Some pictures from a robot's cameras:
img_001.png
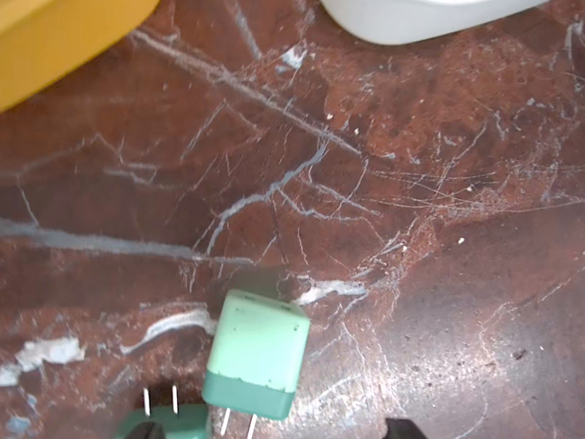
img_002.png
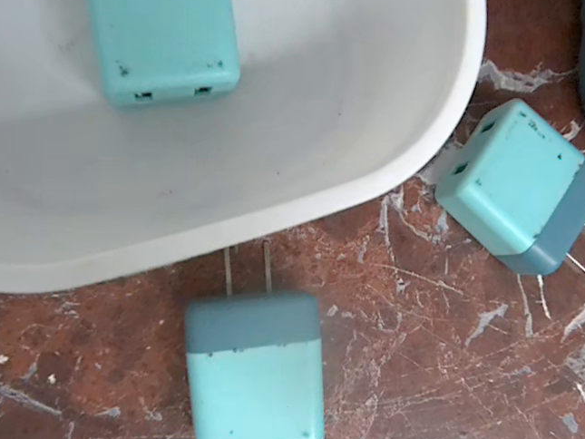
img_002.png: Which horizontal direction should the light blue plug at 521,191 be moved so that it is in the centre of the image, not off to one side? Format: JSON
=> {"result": "left"}
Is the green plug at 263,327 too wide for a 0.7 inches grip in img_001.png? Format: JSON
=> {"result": true}
